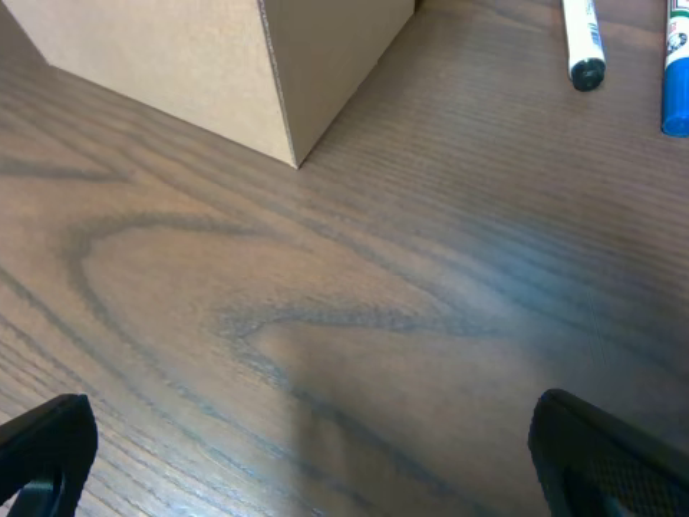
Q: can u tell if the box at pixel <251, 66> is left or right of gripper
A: left
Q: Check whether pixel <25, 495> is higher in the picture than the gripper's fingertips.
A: no
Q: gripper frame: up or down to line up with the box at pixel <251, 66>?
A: up
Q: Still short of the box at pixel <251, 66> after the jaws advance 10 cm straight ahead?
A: yes
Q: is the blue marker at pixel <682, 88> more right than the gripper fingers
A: yes
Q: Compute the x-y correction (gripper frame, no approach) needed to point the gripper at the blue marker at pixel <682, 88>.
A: right by 176 mm, then up by 53 mm
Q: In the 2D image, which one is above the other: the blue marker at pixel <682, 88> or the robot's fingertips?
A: the blue marker at pixel <682, 88>
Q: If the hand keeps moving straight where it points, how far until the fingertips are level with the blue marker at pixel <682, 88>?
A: ~160 mm
